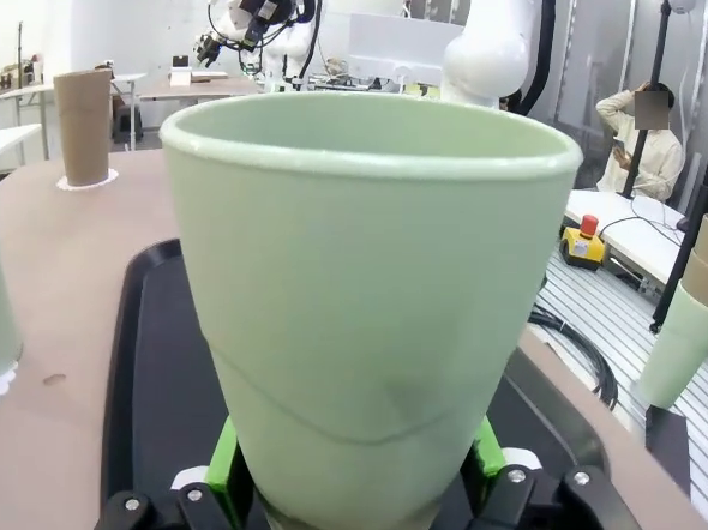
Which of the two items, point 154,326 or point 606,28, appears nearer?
point 154,326

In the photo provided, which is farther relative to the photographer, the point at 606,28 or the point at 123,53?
the point at 123,53

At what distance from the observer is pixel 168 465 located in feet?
0.633

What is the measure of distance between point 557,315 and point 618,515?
59.6cm

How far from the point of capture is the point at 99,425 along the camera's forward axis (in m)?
0.212

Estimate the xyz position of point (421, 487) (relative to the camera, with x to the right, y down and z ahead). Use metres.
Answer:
(0.017, 0.056, 0.099)

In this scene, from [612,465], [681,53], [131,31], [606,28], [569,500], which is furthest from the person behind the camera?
[131,31]

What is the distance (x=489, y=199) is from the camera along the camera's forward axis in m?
0.061

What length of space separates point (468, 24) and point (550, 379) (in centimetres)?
52.1

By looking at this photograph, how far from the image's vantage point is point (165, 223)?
47.1cm

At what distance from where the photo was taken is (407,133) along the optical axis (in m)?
0.117

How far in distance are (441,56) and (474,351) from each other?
2122 mm

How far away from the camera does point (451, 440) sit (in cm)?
9.2

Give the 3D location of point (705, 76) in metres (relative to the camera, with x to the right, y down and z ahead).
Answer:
(1.829, -1.017, 1.582)

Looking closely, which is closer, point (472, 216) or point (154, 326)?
point (472, 216)

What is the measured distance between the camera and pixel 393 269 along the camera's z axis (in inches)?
2.49

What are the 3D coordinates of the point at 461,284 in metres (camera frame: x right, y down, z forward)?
(0.017, 0.003, 0.067)

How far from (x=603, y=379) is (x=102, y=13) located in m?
4.004

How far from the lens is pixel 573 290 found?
69.3 cm

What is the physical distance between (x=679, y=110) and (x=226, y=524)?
8.641ft

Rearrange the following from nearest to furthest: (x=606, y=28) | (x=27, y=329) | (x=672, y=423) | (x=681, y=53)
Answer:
(x=27, y=329), (x=672, y=423), (x=681, y=53), (x=606, y=28)

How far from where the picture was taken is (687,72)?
1.683 meters

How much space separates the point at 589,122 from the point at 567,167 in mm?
3059
